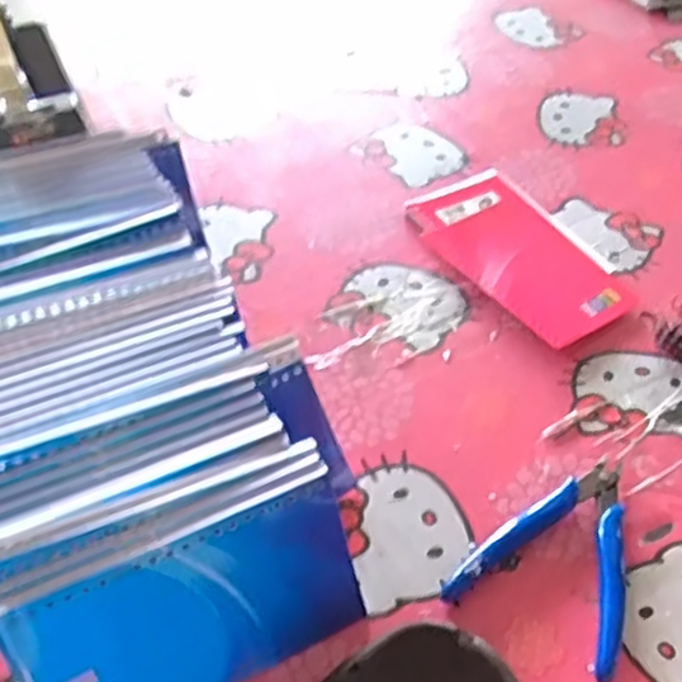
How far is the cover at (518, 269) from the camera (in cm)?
55.0
